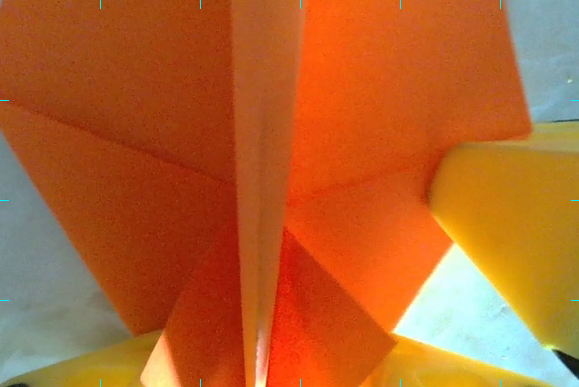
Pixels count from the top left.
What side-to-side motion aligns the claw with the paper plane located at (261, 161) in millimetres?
3mm left
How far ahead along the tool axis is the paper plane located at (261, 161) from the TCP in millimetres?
11mm
